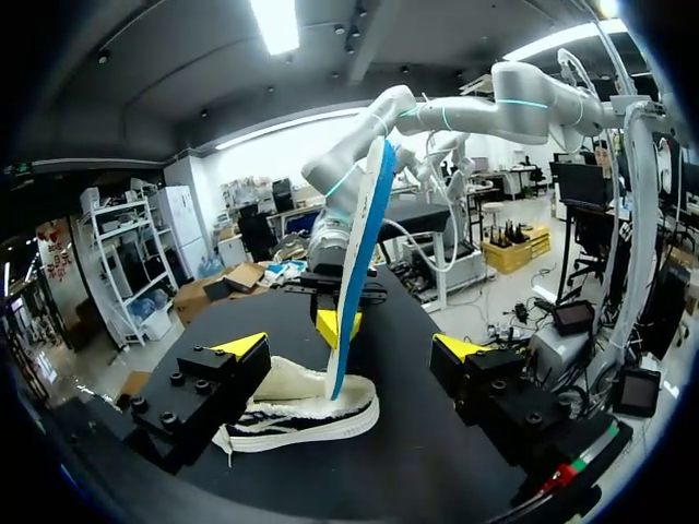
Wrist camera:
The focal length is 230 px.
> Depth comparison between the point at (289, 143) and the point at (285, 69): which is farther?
The point at (289, 143)
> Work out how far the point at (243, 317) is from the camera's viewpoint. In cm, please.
60 centimeters
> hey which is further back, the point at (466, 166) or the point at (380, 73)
The point at (380, 73)
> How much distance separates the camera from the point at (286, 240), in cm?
164 centimeters
